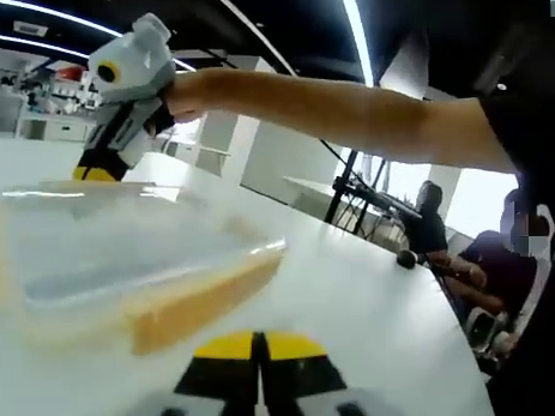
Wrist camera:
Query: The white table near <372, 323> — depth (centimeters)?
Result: 26.9cm
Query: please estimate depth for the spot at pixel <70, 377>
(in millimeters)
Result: 78mm
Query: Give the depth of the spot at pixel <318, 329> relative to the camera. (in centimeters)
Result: 22.8cm
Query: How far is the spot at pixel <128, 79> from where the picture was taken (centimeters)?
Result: 17.7cm
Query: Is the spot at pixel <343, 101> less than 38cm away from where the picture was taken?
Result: yes
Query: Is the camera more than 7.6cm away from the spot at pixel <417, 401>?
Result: yes
